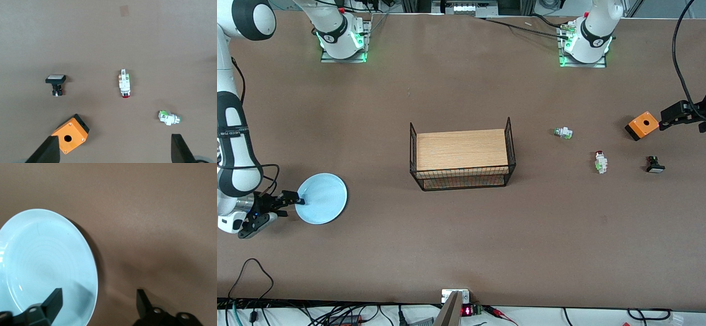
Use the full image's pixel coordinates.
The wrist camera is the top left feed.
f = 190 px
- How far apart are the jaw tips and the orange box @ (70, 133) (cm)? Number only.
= 42.2
